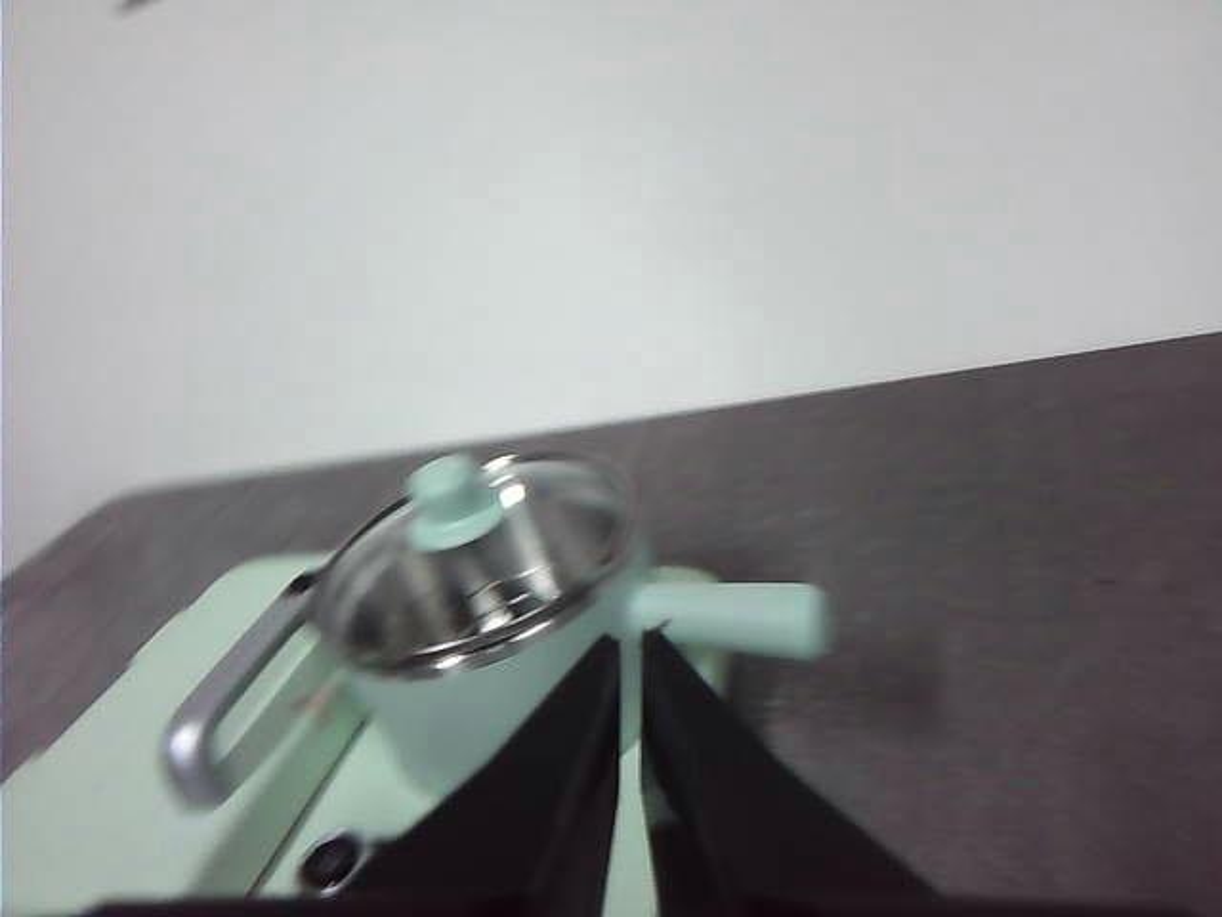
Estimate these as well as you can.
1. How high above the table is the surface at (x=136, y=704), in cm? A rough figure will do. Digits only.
9
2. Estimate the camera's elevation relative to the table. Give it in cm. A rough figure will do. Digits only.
35
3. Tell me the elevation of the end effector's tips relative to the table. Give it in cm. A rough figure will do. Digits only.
27
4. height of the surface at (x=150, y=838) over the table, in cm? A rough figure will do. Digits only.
9
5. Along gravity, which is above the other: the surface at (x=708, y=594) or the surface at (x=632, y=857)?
surface at (x=708, y=594)
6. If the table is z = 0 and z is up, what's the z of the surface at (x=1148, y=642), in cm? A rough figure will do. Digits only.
0
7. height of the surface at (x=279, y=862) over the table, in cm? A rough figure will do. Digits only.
6
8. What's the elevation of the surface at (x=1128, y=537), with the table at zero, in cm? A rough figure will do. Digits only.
0
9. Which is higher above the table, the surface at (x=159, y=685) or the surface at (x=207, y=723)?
surface at (x=207, y=723)
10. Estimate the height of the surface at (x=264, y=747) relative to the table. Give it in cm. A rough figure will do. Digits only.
9
